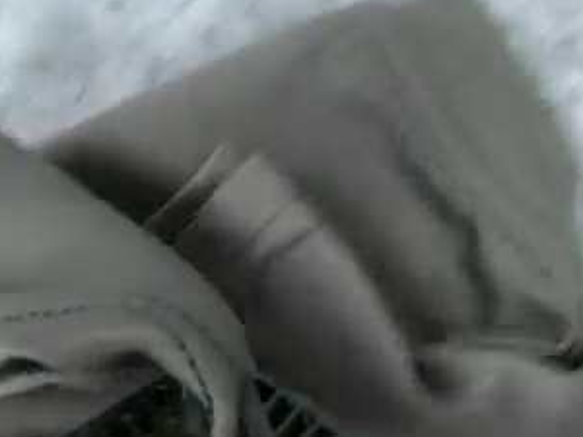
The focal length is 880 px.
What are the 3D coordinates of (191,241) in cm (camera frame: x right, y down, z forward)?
(-1.9, 0.5, 17.1)

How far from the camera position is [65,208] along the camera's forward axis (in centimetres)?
14.4

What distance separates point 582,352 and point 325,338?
5.3 centimetres

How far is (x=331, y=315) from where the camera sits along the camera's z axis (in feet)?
0.546

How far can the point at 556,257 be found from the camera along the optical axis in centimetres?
18.3

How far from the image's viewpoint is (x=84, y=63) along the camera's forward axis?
0.201 metres

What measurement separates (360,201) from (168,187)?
0.039m

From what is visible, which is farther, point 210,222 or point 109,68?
point 109,68

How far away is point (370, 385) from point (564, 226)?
0.181 feet

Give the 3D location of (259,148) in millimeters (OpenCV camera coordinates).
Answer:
(-7, -14, 180)

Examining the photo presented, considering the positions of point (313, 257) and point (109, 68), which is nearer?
point (313, 257)

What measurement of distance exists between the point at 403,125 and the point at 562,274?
1.74 inches

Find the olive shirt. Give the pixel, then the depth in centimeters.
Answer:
(432, 243), 18.2 centimeters

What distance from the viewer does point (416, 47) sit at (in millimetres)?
191

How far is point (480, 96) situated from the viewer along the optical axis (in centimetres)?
19.1

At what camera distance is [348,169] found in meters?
0.183

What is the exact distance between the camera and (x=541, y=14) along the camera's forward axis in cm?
20.4
